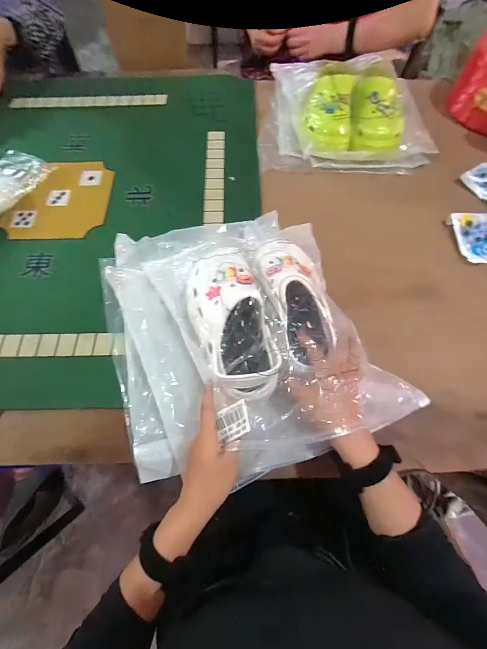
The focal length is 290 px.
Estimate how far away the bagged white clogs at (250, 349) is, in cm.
44.4
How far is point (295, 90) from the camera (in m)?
0.619
